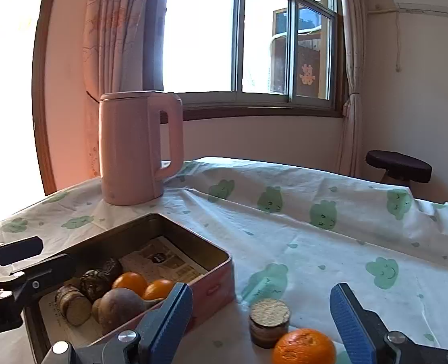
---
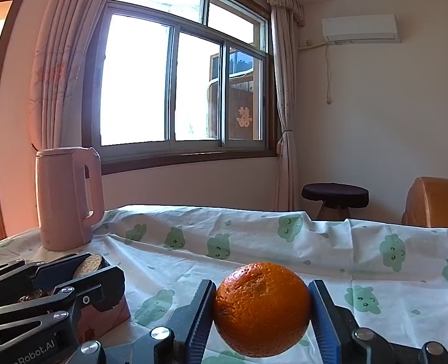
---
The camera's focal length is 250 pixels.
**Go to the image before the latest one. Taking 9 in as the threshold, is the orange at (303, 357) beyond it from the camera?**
No.

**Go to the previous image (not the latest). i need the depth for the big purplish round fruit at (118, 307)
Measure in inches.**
About 6.2 in.

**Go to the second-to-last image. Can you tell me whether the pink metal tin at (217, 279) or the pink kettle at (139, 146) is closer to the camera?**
The pink metal tin.

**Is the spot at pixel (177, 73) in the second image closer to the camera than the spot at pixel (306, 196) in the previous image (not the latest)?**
No.

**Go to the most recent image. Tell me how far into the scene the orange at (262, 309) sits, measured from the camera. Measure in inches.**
About 3.4 in.

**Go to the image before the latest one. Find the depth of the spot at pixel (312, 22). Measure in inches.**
About 70.1 in.

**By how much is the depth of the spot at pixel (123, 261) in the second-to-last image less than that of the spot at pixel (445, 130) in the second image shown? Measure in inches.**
49.8 in.

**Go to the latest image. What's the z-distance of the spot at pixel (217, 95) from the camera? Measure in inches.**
About 77.4 in.

